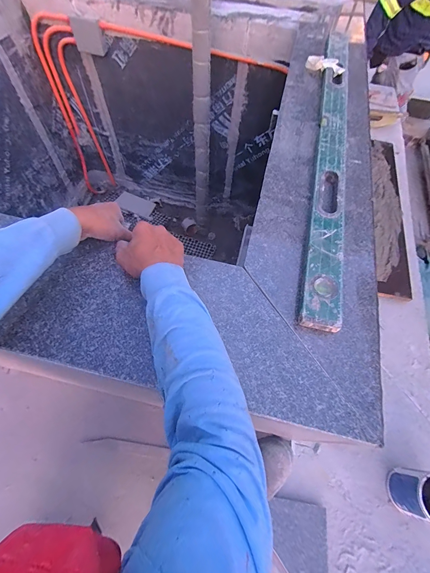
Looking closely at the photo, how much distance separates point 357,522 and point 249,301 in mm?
662

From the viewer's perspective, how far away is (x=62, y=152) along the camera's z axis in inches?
63.61

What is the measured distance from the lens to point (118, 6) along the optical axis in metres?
1.111

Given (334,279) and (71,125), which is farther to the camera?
(71,125)

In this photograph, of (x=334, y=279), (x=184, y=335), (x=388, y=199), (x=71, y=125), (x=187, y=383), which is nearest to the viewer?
(x=187, y=383)

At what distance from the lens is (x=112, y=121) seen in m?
1.573

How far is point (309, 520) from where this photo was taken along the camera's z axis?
0.648 metres

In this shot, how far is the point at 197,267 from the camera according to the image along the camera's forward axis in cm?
45.6

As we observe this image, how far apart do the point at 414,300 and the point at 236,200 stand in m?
1.180

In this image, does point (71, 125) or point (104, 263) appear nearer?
point (104, 263)

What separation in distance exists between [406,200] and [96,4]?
5.161 feet

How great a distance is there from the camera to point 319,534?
24.97 inches

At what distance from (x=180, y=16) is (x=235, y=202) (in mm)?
927

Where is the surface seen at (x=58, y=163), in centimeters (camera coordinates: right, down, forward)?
(-91.1, -71.5, 158.3)

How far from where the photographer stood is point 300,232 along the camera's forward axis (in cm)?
50.3

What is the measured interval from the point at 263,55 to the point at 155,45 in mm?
487

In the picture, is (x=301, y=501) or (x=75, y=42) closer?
(x=301, y=501)

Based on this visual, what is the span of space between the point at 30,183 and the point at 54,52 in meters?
0.618

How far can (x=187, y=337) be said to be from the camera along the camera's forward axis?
1.038 feet

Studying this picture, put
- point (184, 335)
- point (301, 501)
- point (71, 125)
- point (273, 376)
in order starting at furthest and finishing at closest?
point (71, 125), point (301, 501), point (273, 376), point (184, 335)

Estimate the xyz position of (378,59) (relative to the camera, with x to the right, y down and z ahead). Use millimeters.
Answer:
(1050, -1451, 1743)

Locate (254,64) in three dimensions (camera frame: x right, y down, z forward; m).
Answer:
(0.173, -0.976, 1.199)

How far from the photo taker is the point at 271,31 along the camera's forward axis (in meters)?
1.087
